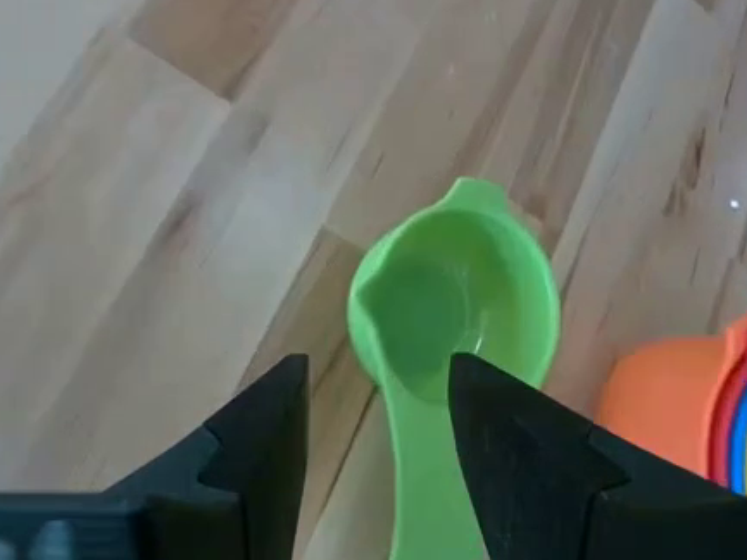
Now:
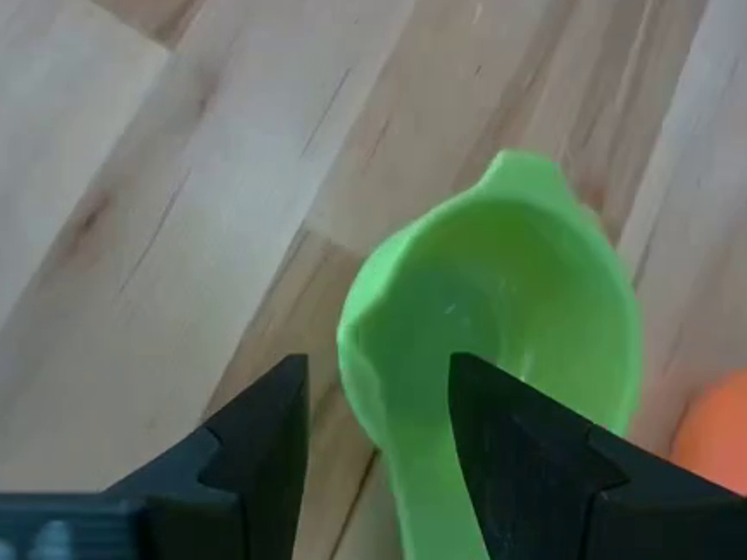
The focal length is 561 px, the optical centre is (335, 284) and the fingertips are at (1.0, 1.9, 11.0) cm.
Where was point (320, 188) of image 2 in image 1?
[334, 201]
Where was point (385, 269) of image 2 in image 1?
[378, 259]
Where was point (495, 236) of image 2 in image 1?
[458, 236]
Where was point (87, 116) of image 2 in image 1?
[176, 151]
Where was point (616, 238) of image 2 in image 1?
[556, 238]
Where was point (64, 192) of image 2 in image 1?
[159, 204]
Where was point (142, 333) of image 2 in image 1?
[210, 304]
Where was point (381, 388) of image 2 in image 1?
[379, 341]
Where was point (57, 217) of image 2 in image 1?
[153, 223]
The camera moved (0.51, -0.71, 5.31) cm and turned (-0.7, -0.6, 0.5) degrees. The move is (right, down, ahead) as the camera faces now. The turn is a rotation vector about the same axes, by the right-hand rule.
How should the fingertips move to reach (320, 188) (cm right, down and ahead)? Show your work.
Same point in image 1: (334, 201)
Lens distortion: small
Without the rotation = (334, 201) rotated by (0.7, 0.6, -0.5) degrees = (339, 194)
Shift in x = 339 - 320 = 19 px
Pixels from centre = 339 - 335 = 4 px
Depth = (focal length * move right - pixels from centre * move ahead) / shift = (561 * 0.51 - 4 * 5.31) / 19 = (286.11 - 21.24) / 19 = 264.87 / 19 = 13.9 cm
Right of the camera = (x - centre x) * depth / focal length = (320 - 335) * 13.9 / 561 = -0.4 cm
Down from the camera = (y - centre y) * depth / focal length = (188 - 284) * 13.9 / 561 = -2.4 cm
From the fingertips = (right, down, depth) - fingertips = (-0.4, -2.4, 13.9) - (1.0, 1.9, 11.0) = (-1.4, -4.3, 2.9) cm
Between the fingers? no
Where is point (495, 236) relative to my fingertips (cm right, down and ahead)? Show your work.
Same point in image 1: (458, 236)
Lens distortion: small
Without the rotation = (458, 236) rotated by (0.7, 0.6, -0.5) degrees = (464, 228)
Shift in x = 464 - 495 = -31 px
Pixels from centre = 464 - 335 = 129 px
Depth = (focal length * move right - pixels from centre * move ahead) / shift = (561 * 0.51 - 129 * 5.31) / (-31) = (286.11 - 684.99) / (-31) = -398.88 / (-31) = 12.9 cm
Right of the camera = (x - centre x) * depth / focal length = (495 - 335) * 12.9 / 561 = 3.7 cm
Down from the camera = (y - centre y) * depth / focal length = (236 - 284) * 12.9 / 561 = -1.1 cm
From the fingertips = (right, down, depth) - fingertips = (3.7, -1.1, 12.9) - (1.0, 1.9, 11.0) = (2.7, -3.0, 1.9) cm
Between the fingers? no
